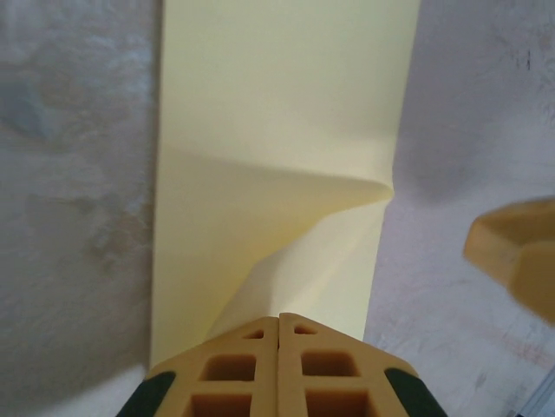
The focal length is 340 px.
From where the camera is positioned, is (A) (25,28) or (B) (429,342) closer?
(A) (25,28)

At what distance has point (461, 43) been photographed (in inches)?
6.01

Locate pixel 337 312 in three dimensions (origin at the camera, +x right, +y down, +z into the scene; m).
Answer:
(0.026, 0.044, 0.139)

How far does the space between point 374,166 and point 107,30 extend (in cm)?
10.0

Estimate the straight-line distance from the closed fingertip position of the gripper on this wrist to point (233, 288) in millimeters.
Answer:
19

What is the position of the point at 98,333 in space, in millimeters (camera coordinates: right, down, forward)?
(-43, 31, 82)

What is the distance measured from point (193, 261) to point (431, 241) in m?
0.133

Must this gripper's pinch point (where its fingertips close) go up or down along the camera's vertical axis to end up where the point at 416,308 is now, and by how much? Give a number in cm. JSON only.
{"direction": "down", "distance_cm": 2.2}

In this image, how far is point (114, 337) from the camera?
8.5cm

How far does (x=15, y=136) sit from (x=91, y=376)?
0.193ft

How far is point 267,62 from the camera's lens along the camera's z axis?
94 millimetres

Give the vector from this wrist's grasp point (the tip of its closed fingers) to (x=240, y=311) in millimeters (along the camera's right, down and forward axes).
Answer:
(-11, -1, 14)

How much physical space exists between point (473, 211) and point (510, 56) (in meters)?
0.088

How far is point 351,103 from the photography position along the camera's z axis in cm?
11.7

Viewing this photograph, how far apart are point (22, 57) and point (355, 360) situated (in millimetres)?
85

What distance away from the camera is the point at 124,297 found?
0.084m

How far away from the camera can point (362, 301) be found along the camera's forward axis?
14.9 cm

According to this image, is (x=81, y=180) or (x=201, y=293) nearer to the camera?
(x=81, y=180)

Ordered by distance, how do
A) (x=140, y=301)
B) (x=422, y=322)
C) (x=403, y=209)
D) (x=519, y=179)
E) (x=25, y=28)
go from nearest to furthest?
(x=25, y=28)
(x=140, y=301)
(x=403, y=209)
(x=422, y=322)
(x=519, y=179)

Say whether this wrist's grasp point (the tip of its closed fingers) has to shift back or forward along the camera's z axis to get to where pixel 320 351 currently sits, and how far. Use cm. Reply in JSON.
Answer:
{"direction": "back", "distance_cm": 2.3}

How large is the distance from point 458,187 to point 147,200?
6.45 inches

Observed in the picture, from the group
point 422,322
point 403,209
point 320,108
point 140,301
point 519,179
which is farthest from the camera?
point 519,179

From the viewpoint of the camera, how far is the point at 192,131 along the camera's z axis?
0.085 meters

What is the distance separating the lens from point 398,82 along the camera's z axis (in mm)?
131

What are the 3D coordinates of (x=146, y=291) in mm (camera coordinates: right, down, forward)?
(-33, 22, 87)

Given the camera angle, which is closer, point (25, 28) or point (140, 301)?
point (25, 28)

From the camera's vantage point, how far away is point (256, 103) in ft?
0.310
